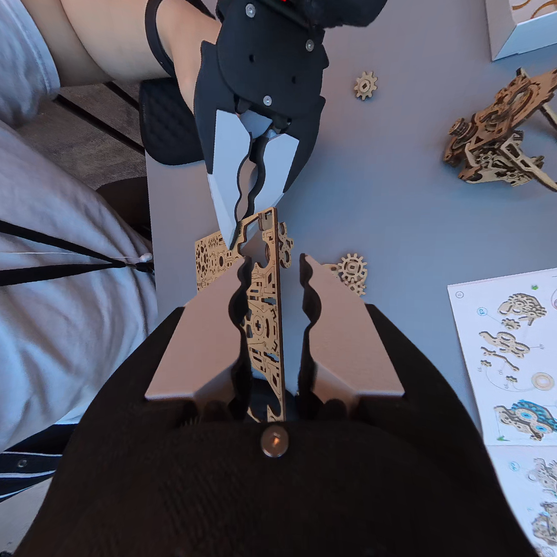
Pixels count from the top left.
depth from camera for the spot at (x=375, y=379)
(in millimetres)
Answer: 67
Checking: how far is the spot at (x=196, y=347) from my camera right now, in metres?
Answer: 0.077
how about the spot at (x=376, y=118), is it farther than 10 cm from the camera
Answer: Yep
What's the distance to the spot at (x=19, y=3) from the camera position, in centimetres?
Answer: 23.5
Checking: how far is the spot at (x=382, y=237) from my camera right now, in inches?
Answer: 9.5
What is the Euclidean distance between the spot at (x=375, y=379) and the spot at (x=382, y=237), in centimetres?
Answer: 20.6
